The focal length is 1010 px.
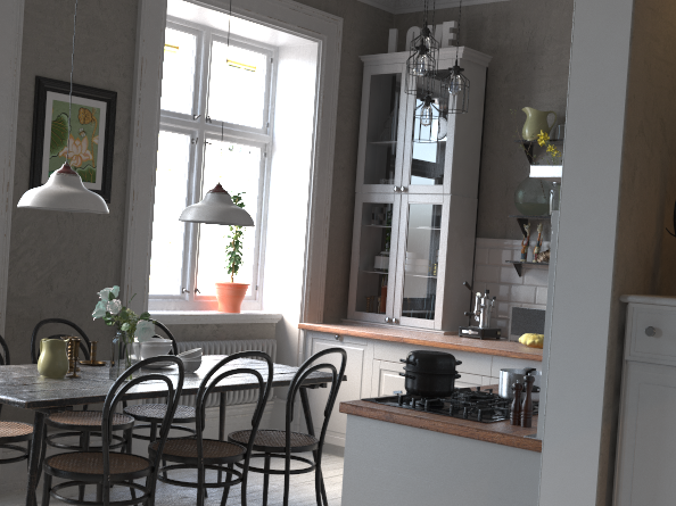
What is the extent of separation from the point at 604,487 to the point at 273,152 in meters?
4.69

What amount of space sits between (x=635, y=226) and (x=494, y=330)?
12.4 ft

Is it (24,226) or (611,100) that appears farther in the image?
(24,226)

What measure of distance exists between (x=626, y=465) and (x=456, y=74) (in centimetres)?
314

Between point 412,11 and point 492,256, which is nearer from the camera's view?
point 492,256

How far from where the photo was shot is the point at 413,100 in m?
6.90

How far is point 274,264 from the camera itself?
7.04 m

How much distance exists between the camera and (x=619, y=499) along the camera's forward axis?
2745 millimetres

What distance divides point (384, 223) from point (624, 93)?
431 centimetres

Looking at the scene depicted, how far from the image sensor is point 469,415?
323 cm

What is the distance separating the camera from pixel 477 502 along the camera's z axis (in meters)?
3.03

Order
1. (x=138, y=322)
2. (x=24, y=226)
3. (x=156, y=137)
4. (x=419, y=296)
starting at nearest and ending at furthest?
(x=138, y=322) < (x=24, y=226) < (x=156, y=137) < (x=419, y=296)

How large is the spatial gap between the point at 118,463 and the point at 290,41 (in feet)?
12.1

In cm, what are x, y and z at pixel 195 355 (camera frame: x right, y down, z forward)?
(-68, 49, 479)

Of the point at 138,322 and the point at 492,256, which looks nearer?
the point at 138,322

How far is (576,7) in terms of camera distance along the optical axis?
284cm

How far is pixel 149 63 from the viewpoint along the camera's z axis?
5720mm

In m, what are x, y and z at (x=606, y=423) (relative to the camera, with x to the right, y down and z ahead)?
(0.73, 0.46, 2.75)

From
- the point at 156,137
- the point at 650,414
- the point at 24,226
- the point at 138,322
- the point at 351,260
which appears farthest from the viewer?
the point at 351,260

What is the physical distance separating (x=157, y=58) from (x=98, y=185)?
835mm

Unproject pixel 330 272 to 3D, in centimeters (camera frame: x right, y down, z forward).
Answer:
(-5, 14, 711)

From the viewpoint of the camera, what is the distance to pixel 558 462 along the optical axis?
111 inches

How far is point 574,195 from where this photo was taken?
282 cm
